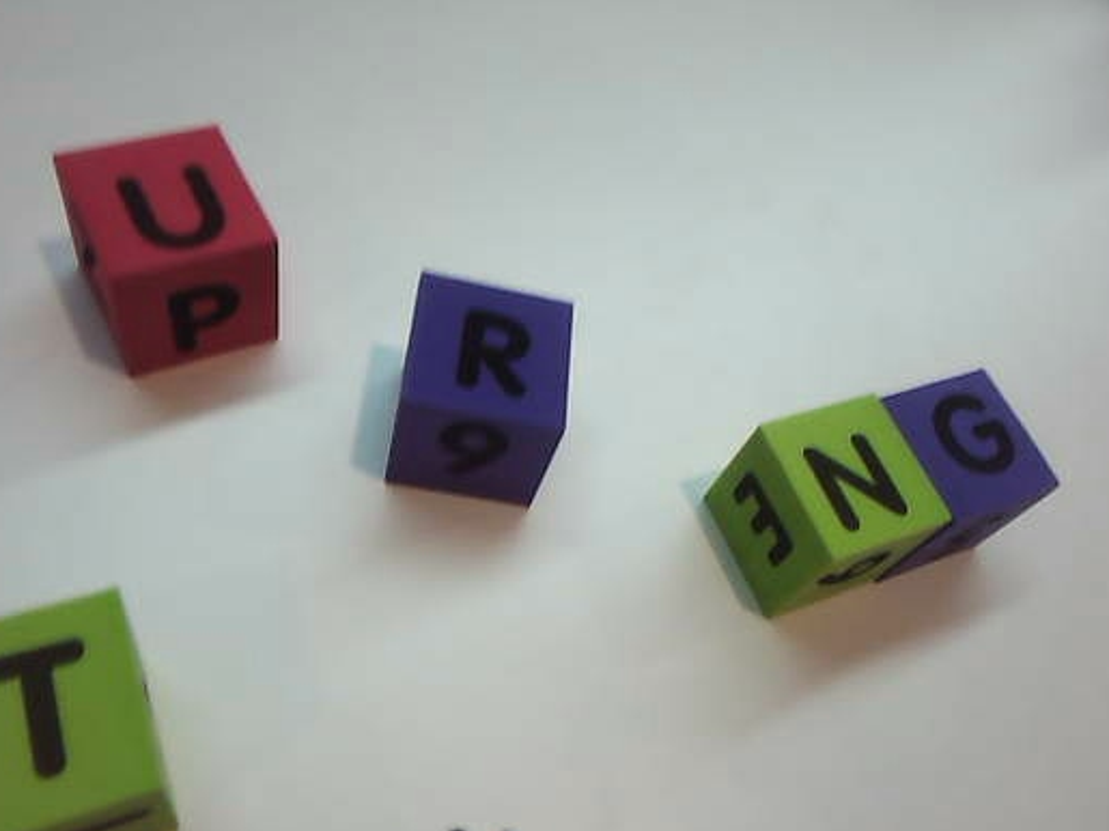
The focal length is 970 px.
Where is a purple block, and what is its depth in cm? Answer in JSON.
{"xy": [485, 371], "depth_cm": 30.0}
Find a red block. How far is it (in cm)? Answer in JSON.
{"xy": [175, 242], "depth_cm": 29.5}
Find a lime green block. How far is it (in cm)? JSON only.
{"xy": [31, 758], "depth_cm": 21.8}
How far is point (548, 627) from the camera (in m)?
0.32
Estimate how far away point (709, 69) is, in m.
0.48
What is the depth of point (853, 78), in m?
0.51
